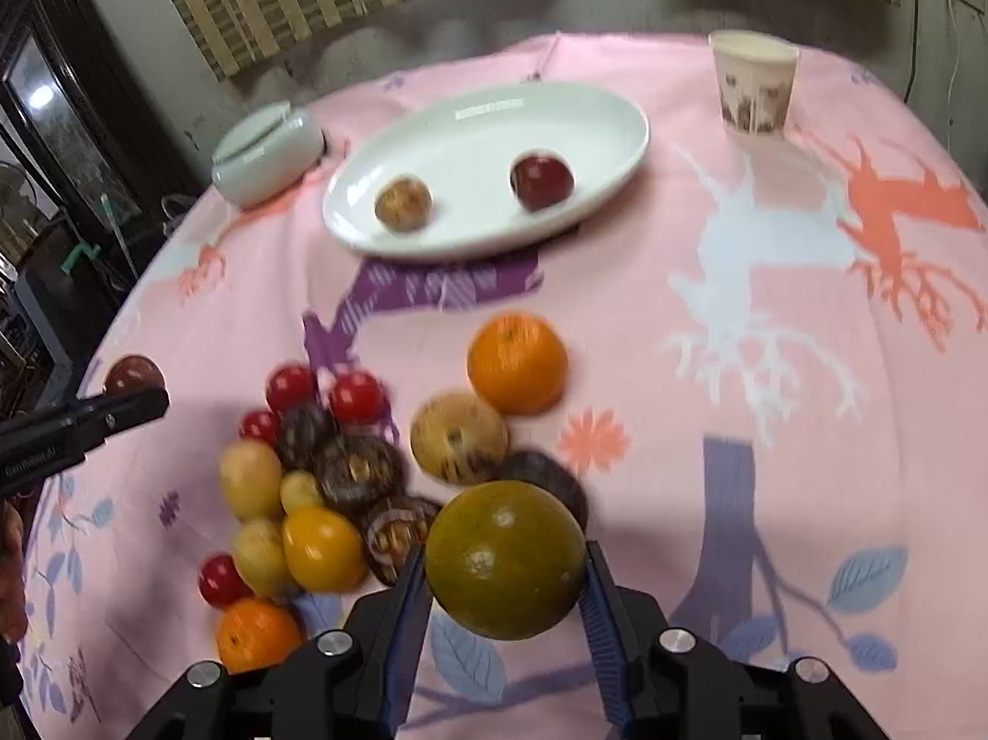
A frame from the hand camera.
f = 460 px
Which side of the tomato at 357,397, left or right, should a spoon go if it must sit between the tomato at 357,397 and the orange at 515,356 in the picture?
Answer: right
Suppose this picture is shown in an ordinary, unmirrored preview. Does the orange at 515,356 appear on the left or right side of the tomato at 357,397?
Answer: right
